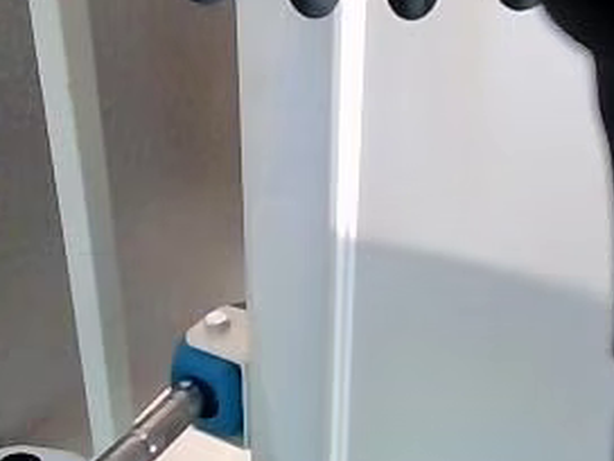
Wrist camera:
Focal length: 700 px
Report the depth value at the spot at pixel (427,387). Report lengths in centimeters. 25.6
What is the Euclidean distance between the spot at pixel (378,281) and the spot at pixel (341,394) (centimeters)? 5.4
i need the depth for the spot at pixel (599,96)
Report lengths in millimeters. 64
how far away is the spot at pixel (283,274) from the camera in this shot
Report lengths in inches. 11.3
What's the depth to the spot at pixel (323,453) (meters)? 0.295
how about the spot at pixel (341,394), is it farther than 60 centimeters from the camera no
